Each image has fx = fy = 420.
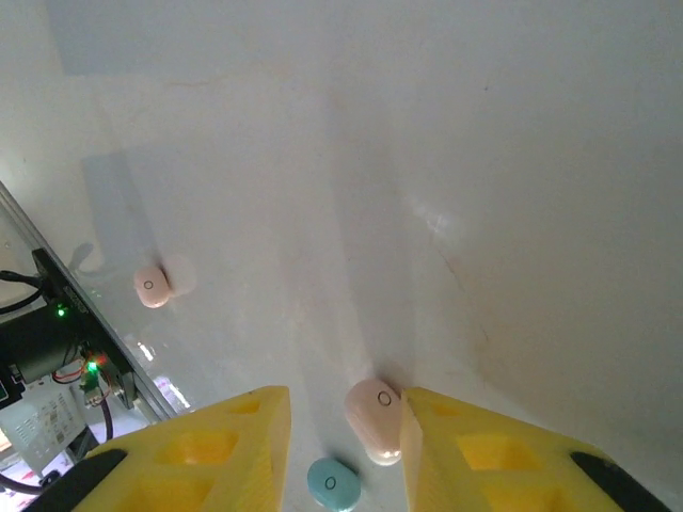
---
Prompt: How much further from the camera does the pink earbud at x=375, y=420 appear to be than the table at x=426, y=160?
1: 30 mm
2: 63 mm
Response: 1

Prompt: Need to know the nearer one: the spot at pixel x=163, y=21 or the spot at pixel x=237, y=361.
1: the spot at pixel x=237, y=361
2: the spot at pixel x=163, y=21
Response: 2

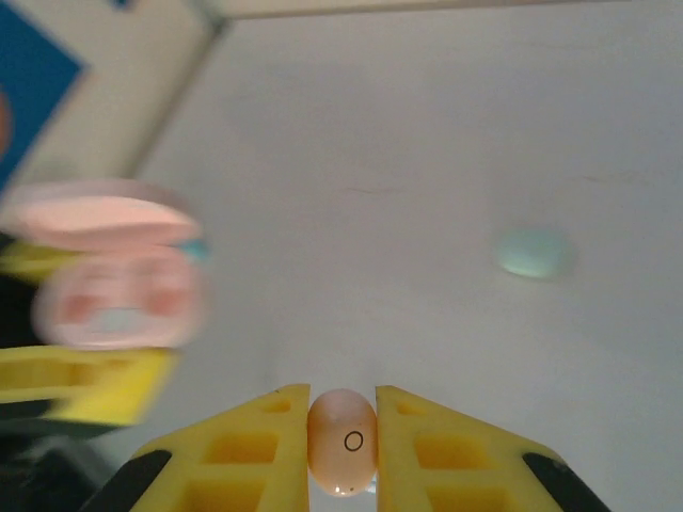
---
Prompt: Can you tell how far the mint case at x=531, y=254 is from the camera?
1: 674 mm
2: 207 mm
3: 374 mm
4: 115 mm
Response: 3

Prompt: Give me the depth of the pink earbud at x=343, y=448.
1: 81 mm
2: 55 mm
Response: 1

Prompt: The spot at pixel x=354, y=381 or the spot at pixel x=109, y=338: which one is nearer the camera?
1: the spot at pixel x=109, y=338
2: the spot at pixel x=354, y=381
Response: 1

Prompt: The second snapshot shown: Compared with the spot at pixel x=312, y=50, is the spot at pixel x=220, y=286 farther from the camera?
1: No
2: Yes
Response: 1

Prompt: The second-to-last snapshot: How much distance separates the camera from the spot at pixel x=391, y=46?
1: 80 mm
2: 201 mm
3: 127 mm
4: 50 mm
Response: 1

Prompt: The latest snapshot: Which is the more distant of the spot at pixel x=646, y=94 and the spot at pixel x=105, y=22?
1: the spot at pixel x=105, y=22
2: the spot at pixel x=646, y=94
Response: 1

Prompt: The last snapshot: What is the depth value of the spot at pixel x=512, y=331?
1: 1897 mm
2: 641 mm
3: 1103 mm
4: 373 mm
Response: 4

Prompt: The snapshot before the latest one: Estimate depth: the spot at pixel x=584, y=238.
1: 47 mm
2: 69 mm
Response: 2

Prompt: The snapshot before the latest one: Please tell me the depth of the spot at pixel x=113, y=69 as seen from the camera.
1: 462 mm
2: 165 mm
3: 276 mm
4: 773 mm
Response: 2

